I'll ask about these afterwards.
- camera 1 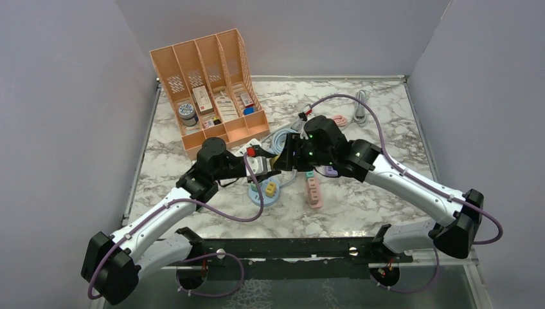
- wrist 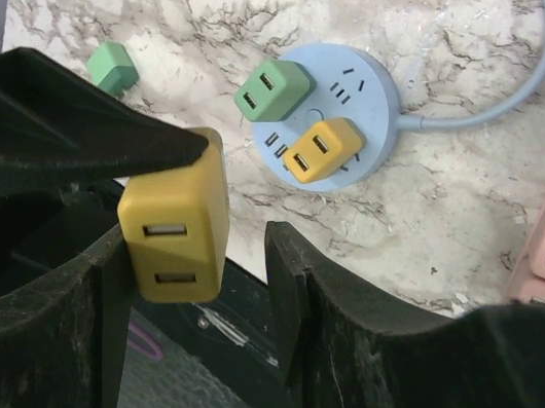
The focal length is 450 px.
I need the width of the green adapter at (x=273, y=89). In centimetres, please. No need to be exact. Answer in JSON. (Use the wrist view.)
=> {"answer_cm": 5}
